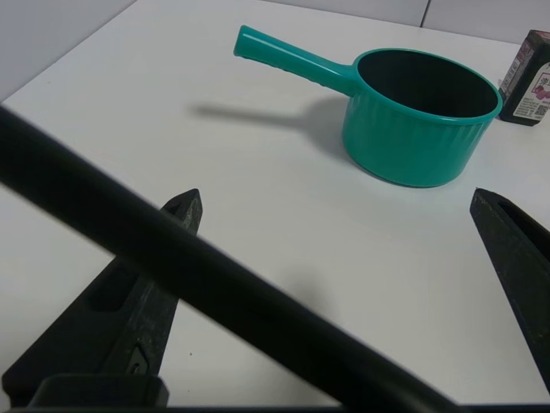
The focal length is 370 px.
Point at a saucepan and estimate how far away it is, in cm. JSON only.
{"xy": [416, 140], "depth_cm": 24.8}
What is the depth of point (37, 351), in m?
0.064
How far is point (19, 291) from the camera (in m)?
0.182
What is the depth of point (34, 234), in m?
0.208
